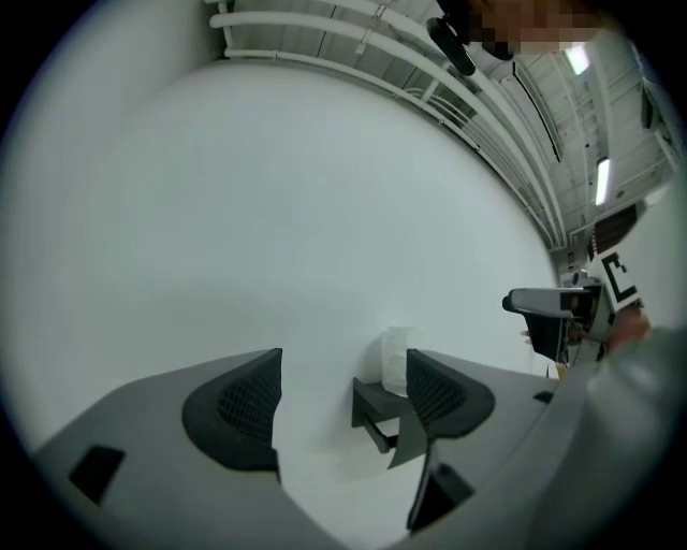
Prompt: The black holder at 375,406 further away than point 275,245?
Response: no

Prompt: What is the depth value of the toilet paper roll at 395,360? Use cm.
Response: The depth is 21.4 centimeters.

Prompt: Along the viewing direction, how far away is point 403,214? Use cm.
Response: Maybe 36.8 centimeters.

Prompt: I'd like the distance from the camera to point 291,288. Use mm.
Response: 237 millimeters, roughly.

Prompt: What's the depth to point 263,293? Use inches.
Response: Depth: 8.7 inches.

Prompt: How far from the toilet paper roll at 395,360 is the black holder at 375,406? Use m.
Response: Estimated: 0.072 meters.

